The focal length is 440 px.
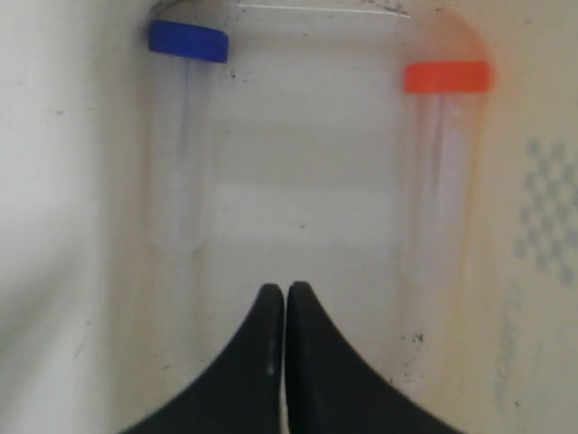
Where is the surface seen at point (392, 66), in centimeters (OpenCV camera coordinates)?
(5.0, -6.4, 21.4)

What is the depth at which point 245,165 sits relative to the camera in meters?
0.225

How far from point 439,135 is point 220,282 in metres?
0.136

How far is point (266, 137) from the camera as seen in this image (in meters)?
0.222

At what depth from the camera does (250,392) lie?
0.226 feet

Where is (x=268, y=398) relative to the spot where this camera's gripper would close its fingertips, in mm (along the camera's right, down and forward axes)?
(-2, -2, -53)

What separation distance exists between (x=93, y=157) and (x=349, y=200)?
12.1 cm

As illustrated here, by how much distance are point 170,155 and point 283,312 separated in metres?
0.144

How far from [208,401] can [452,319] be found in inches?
7.90

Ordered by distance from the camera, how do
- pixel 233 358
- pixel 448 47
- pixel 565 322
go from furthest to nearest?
pixel 448 47 > pixel 565 322 > pixel 233 358

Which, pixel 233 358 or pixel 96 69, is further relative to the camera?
pixel 96 69

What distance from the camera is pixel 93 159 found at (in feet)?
0.571

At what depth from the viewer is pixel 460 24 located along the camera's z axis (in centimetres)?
21.0

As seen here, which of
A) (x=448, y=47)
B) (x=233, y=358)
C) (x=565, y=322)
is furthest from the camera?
(x=448, y=47)

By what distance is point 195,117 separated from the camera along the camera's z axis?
21.9cm

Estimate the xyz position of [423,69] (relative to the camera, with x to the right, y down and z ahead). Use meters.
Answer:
(0.062, -0.059, 0.205)

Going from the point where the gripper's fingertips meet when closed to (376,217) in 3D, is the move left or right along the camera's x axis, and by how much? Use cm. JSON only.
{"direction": "right", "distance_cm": 4.6}

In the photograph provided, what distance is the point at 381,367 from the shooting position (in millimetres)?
249

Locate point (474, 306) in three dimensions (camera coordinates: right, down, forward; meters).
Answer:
(0.092, 0.052, 0.220)

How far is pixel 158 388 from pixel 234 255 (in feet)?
0.285

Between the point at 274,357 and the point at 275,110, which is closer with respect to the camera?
the point at 274,357

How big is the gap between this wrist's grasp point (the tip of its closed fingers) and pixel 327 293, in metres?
0.123

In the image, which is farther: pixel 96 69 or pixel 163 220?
pixel 163 220

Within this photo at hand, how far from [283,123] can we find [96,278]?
4.34 inches

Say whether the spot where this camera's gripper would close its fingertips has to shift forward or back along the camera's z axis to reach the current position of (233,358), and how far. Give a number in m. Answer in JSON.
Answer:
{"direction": "back", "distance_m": 0.040}

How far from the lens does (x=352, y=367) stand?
0.078m

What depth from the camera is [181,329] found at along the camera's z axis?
24.5cm
